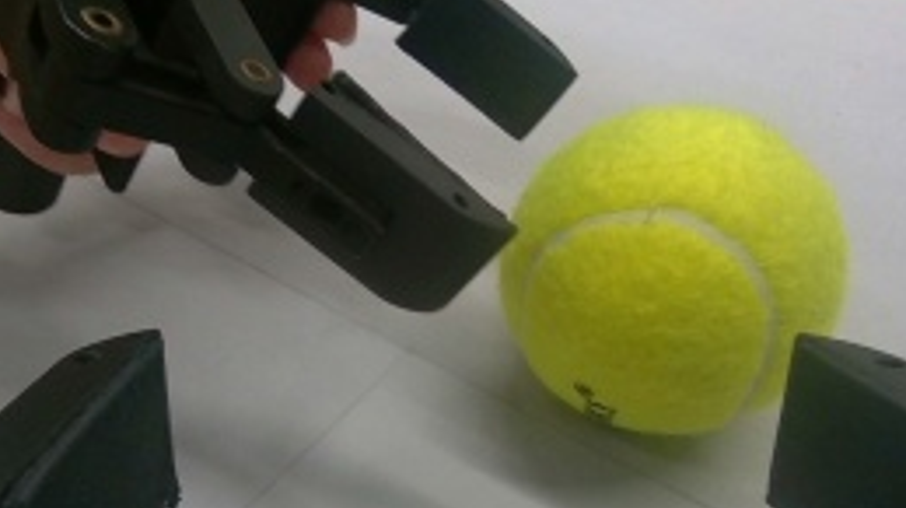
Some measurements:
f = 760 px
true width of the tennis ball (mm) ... 62
